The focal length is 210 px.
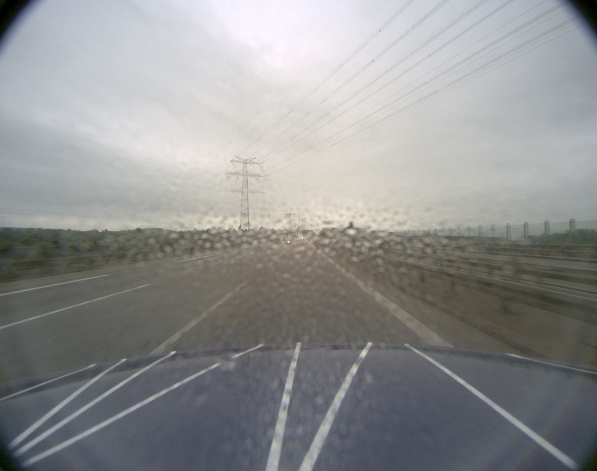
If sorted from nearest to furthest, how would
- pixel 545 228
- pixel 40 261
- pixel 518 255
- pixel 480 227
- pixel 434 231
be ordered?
pixel 40 261 < pixel 545 228 < pixel 518 255 < pixel 480 227 < pixel 434 231

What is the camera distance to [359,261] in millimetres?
13858

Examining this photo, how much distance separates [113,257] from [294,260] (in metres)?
13.6

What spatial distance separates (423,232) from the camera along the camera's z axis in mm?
43822

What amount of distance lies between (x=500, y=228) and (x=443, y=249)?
21.8m

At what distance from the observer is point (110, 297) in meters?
6.68

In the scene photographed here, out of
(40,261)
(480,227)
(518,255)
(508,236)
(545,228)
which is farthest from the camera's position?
(480,227)

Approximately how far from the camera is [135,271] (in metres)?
12.4

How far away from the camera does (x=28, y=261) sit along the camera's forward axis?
1180 cm

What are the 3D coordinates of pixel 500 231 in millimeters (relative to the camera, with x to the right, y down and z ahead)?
(25880, -811, 27010)

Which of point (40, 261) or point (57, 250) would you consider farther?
point (57, 250)

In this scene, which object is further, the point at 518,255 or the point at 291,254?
the point at 518,255

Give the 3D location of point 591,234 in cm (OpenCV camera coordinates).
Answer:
(2561, -29, 1839)

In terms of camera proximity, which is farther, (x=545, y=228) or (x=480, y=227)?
(x=480, y=227)

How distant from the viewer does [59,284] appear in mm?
9066

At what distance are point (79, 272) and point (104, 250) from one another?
443cm

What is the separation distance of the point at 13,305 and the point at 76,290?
1.72 metres

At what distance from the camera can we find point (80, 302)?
617 cm

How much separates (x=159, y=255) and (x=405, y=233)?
50574 mm

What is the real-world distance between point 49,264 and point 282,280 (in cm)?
1374

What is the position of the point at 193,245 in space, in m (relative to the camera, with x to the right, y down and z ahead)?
(-15.01, 1.13, 29.65)

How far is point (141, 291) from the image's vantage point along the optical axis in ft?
24.4

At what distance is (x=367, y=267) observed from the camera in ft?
36.0
